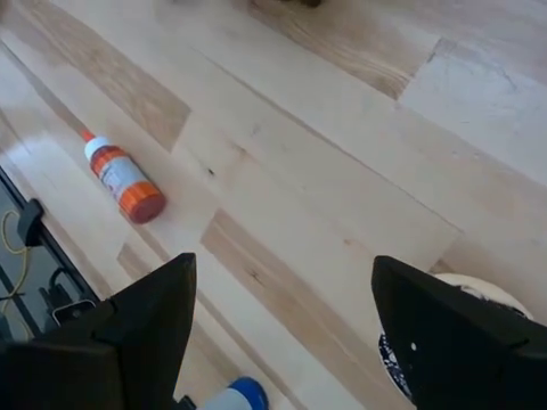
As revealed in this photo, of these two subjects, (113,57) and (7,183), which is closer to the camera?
(113,57)

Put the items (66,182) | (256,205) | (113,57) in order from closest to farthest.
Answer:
1. (256,205)
2. (113,57)
3. (66,182)

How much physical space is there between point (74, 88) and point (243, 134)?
0.779 ft

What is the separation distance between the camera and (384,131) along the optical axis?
0.819 feet

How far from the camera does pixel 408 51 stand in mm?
241

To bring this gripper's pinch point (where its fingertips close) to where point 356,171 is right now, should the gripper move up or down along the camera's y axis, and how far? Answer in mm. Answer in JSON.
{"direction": "up", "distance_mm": 42}

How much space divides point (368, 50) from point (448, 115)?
0.224 ft

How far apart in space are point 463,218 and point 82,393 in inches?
9.07

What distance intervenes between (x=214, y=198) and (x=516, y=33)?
0.231m

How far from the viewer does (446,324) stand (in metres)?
0.074

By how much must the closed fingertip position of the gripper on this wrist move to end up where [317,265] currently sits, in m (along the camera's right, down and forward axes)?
(0.028, 0.026, 0.165)

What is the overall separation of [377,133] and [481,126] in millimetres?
59

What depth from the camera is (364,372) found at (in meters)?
0.261

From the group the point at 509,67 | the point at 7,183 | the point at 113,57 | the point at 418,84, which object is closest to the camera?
the point at 509,67

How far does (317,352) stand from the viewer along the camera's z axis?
27.6 centimetres

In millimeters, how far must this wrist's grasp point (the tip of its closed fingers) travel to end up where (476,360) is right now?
54

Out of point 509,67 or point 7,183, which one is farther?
point 7,183

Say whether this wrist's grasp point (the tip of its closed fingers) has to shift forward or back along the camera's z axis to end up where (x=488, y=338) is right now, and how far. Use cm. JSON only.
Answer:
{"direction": "back", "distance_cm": 4.6}

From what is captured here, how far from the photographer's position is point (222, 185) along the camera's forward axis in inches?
12.28

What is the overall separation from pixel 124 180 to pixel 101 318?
0.282m

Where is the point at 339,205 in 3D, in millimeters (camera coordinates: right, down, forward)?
(46, 0, 266)

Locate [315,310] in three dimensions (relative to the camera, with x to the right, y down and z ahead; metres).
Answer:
(0.030, 0.078, 0.276)

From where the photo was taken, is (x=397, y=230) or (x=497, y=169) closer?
(x=497, y=169)

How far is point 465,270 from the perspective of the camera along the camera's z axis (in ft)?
0.755

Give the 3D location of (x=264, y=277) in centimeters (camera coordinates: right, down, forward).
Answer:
(-0.7, 5.8, 29.5)

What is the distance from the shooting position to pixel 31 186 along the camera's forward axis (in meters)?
0.452

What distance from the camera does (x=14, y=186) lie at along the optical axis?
47.2cm
